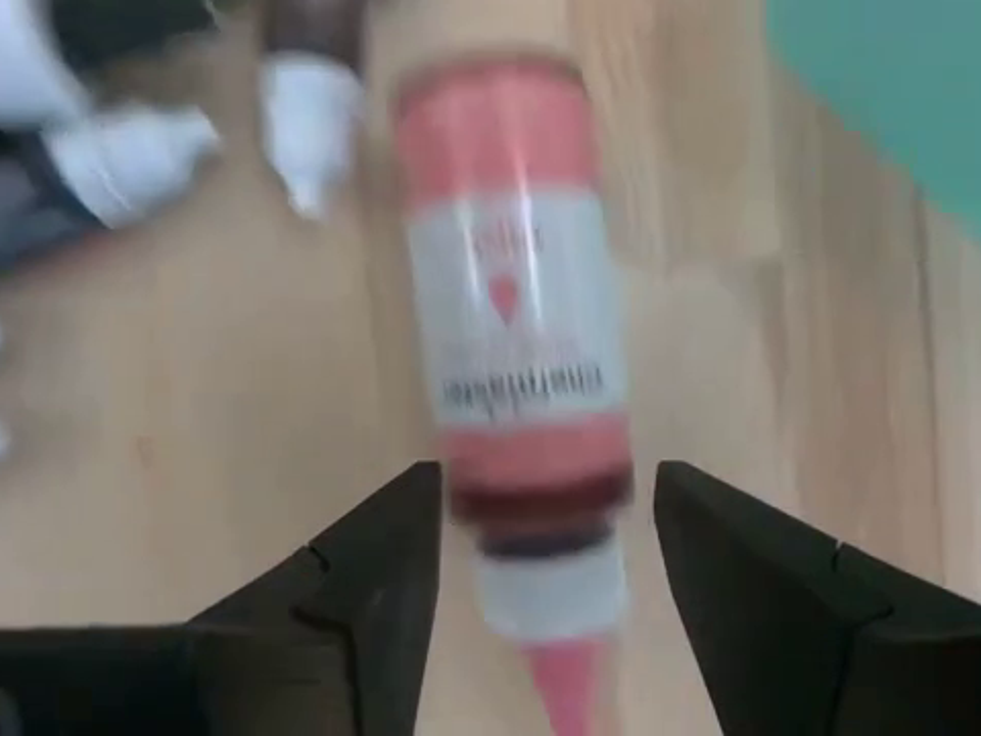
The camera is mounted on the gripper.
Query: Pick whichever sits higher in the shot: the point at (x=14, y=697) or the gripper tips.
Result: The gripper tips are higher in the shot.
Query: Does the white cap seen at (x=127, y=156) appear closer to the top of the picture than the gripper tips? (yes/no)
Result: Yes.
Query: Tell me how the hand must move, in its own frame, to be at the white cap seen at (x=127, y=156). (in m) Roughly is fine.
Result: The gripper should go 0.07 m to the left, 0.05 m up and 0.02 m forward.
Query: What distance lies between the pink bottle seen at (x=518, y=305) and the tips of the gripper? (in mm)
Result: 30 mm away.
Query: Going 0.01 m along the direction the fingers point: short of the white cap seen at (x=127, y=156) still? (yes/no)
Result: Yes
